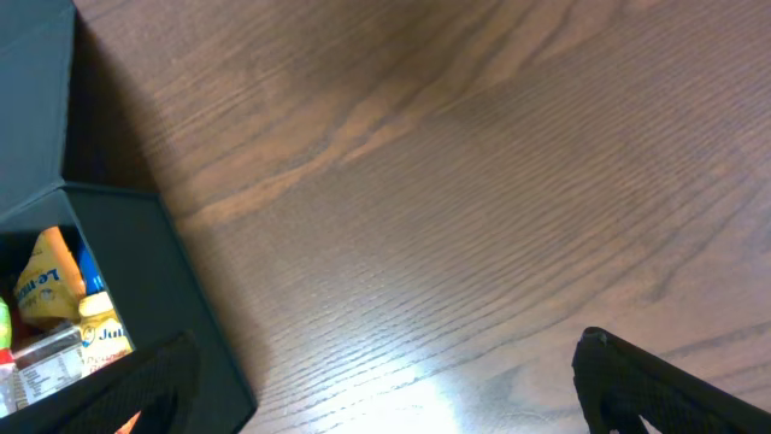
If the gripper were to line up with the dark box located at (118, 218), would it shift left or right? left
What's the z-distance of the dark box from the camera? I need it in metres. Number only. 0.248
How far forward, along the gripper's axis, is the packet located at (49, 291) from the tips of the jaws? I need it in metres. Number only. 0.137
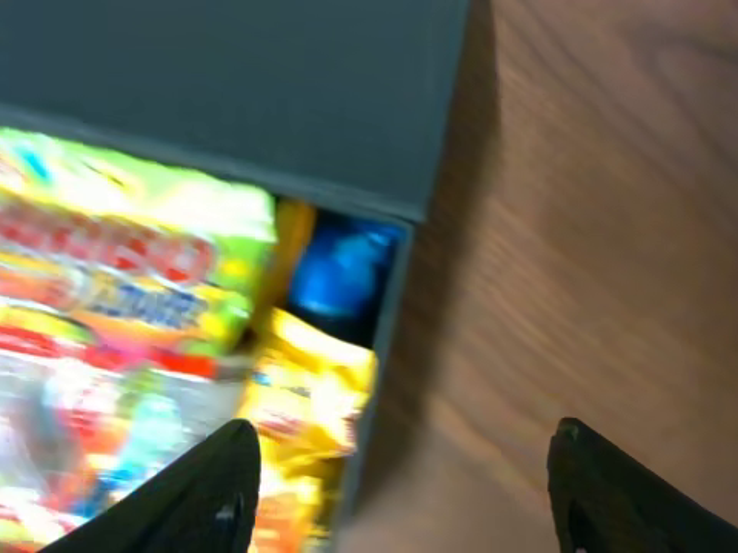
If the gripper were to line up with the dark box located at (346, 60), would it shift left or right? left
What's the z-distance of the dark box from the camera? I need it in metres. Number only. 0.228
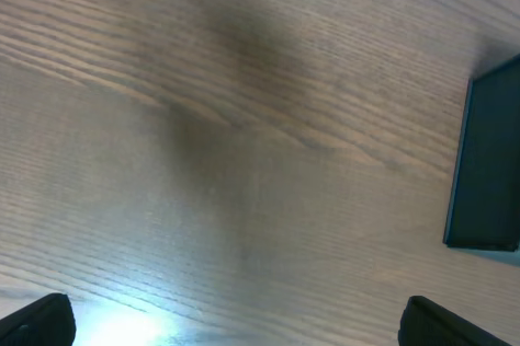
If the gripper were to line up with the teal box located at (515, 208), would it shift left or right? right
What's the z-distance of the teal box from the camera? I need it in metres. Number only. 0.291
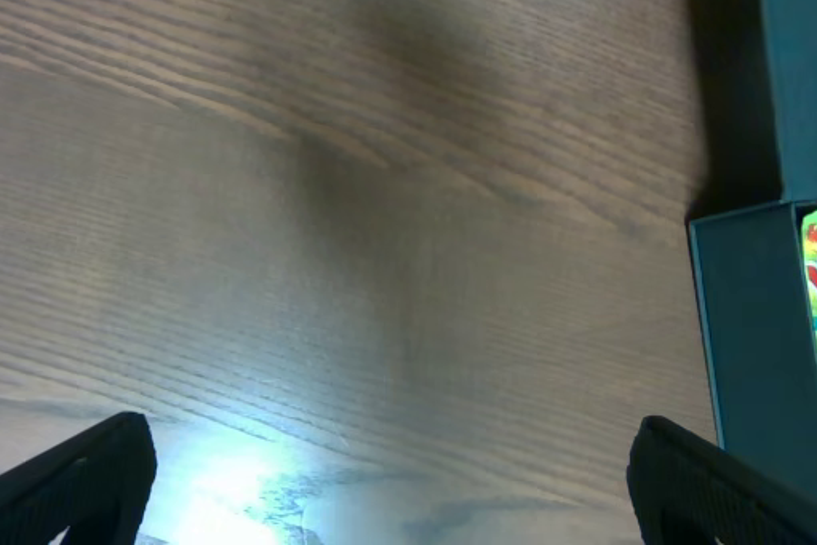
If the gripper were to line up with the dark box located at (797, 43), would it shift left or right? right
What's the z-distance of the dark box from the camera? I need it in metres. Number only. 0.294
